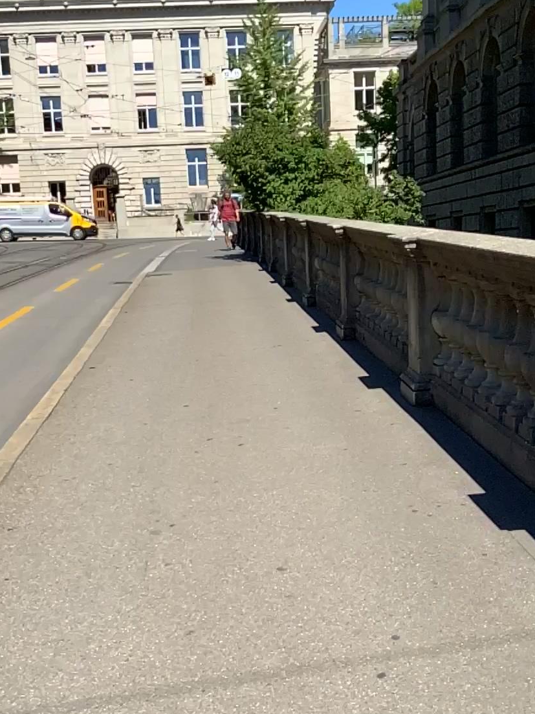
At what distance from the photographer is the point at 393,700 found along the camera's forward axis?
9.10 ft

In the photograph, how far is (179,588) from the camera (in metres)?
3.70

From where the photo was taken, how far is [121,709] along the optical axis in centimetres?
284

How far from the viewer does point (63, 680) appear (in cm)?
304

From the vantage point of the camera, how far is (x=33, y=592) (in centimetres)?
374

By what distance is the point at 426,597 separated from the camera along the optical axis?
11.3 feet

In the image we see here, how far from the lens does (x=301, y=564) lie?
12.6 feet

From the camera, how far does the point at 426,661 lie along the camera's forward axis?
298 centimetres
